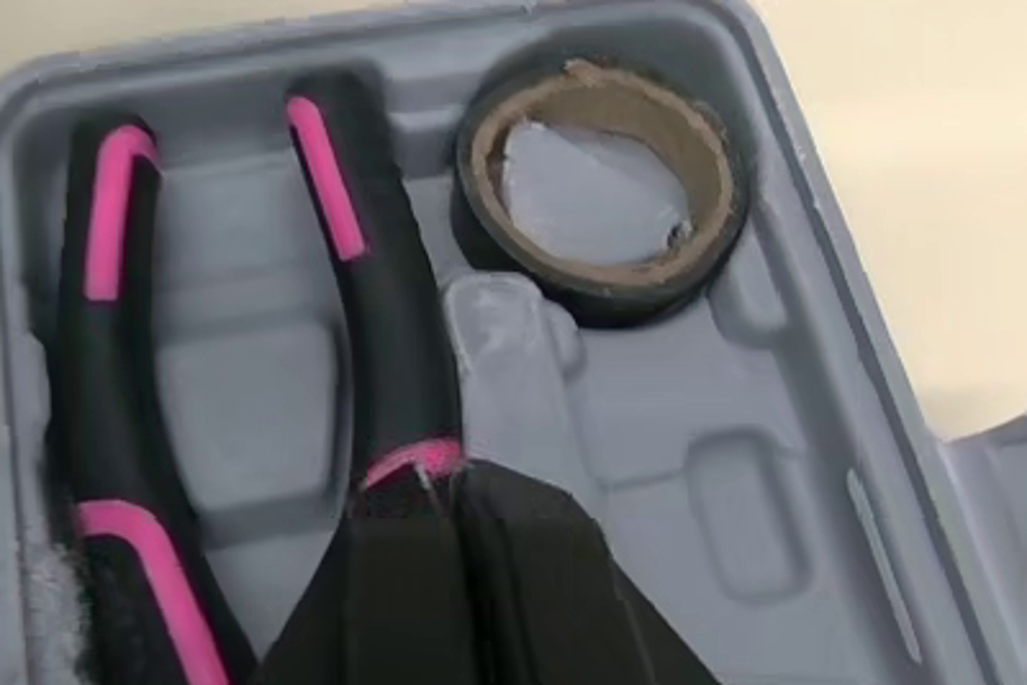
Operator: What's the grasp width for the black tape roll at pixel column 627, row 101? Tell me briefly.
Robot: Somewhere near 4.4 centimeters.
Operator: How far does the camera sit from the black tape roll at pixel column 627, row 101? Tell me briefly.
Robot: Somewhere near 15.6 centimeters.
